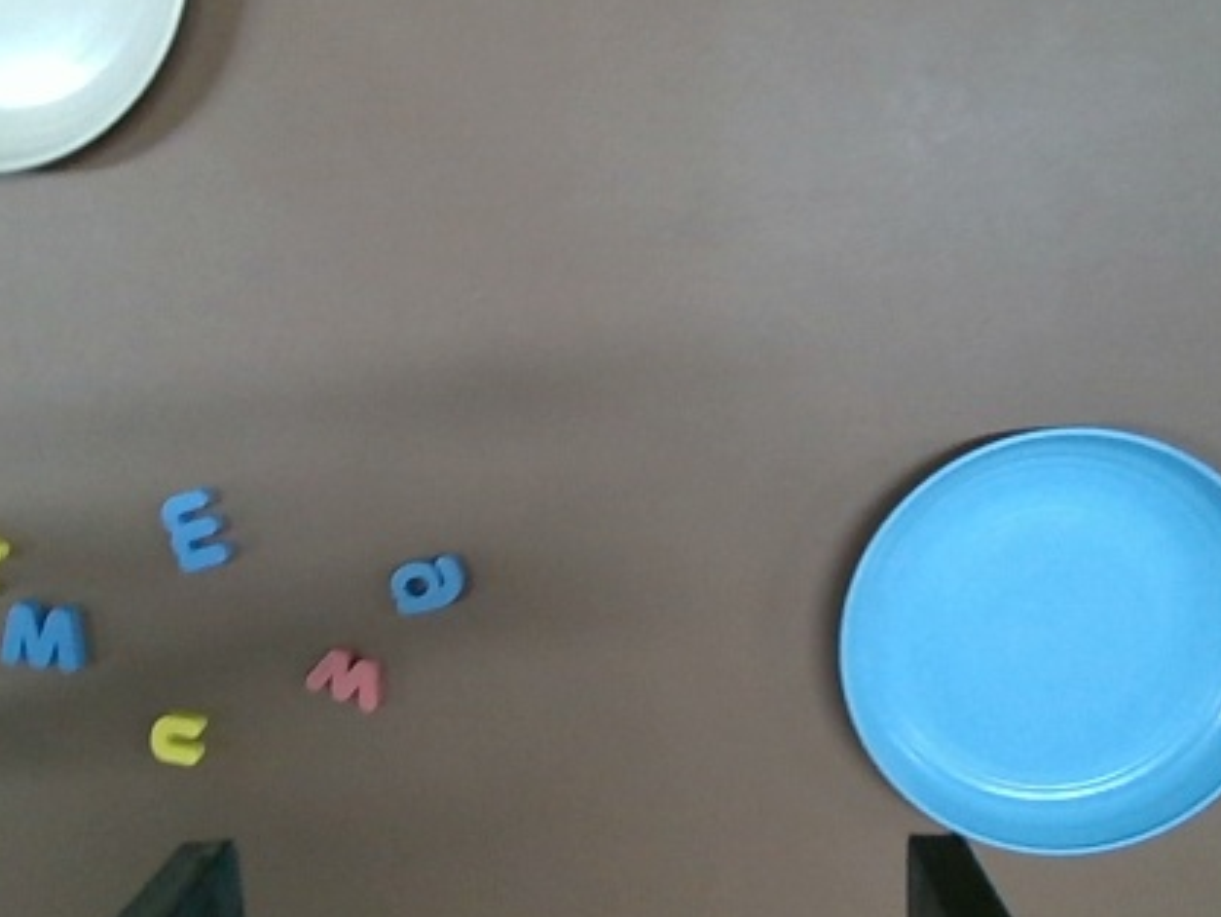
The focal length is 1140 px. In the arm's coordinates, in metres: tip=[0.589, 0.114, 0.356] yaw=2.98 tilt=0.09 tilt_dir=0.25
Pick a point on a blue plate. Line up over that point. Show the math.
Blue plate: pixel (1070, 614)
Spot straight below the gripper: (689, 453)
Offset right in the picture ≈ 0.174 m
Offset up in the picture ≈ -0.074 m
Picture right, in the arm's axes = (cos(yaw), sin(yaw)) = (cos(2.98), sin(2.98)) = (-0.987, 0.161)
Picture up, in the arm's axes = (-sin(yaw), cos(yaw)) = (-0.161, -0.987)
Move = offset right × picture right + offset up × picture up = 0.174 × (-0.987, 0.161) + (-0.074) × (-0.161, -0.987) = (-0.160, 0.101) m
Target = tip + move = (0.589, 0.114) + (-0.160, 0.101) = (0.429, 0.215) m
Length of the move = √((-0.160)² + 0.101²) = 0.189 m
Lined up before moving (within 0.02 m)? 0.189 ≥ 0.02, so no
